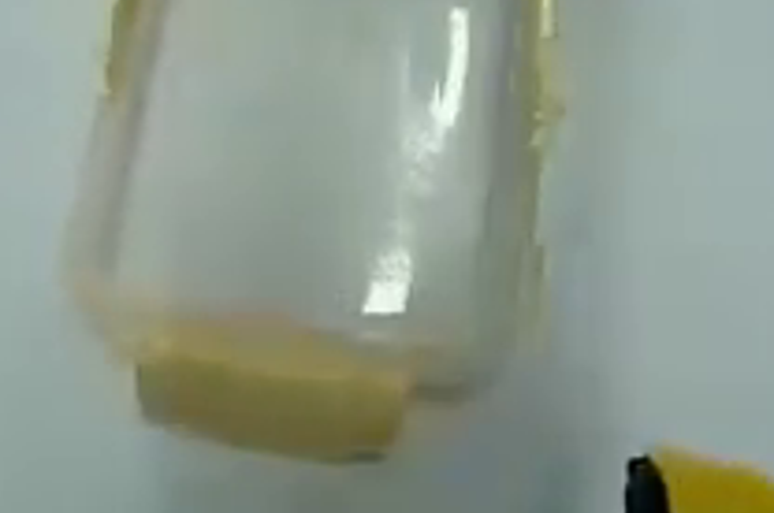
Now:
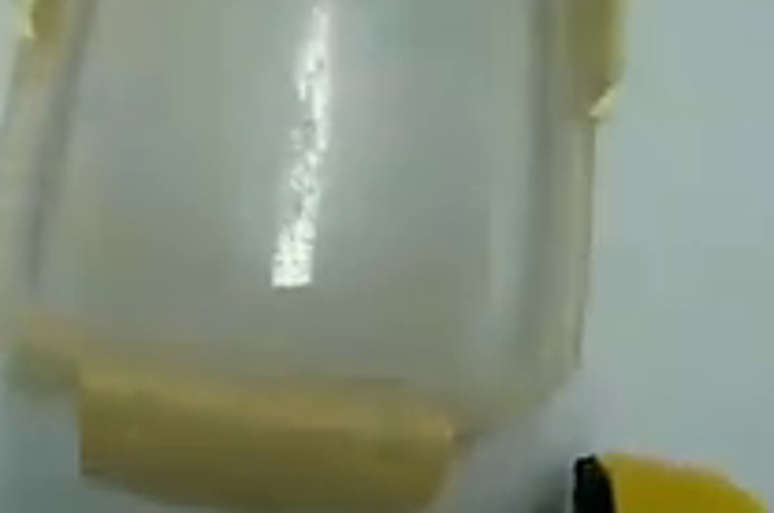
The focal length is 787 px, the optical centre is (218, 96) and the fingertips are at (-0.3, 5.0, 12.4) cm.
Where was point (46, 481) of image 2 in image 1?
[117, 440]
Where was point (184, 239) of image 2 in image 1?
[224, 242]
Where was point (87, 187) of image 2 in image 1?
[149, 198]
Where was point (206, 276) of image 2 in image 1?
[241, 270]
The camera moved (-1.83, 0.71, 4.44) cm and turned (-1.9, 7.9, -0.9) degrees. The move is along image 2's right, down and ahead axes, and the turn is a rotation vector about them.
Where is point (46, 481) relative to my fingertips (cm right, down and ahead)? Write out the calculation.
In image 1: (117, 440)
Lens distortion: too large to triangulate
Depth ≈ 12.9 cm
Right of the camera ≈ -3.1 cm
Down from the camera ≈ 7.0 cm
Offset = (right, down, depth) − fingertips = (-3.1, 7.0, 12.9) − (-0.3, 5.0, 12.4) = (-2.8, 2.0, 0.5) cm
Would closing now pinch that exact spot? no
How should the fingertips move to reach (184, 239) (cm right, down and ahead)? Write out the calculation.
In image 1: (224, 242)
Lens distortion: small
With the camera's turn undone = (224, 242) rotated by (1.9, -7.9, 0.9) degrees = (113, 215)
Shift in x = 113 − 184 = -71 px
Pixels from centre = 113 − 218 = -105 px
Depth = (focal length × move right − pixels from centre × move ahead) / shift = (787 × (-1.83) − (-105) × 4.44) / (-71) = (-1440.21 − (-466.2)) / (-71) = -974.01 / (-71) = 13.7 cm
Right of the camera = (x − centre x) × depth / focal length = (184 − 218) × 13.7 / 787 = -0.6 cm
Down from the camera = (y − centre y) × depth / focal length = (239 − 96) × 13.7 / 787 = 2.5 cm
Offset = (right, down, depth) − fingertips = (-0.6, 2.5, 13.7) − (-0.3, 5.0, 12.4) = (-0.3, -2.5, 1.3) cm
Would closing now pinch that exact spot? no
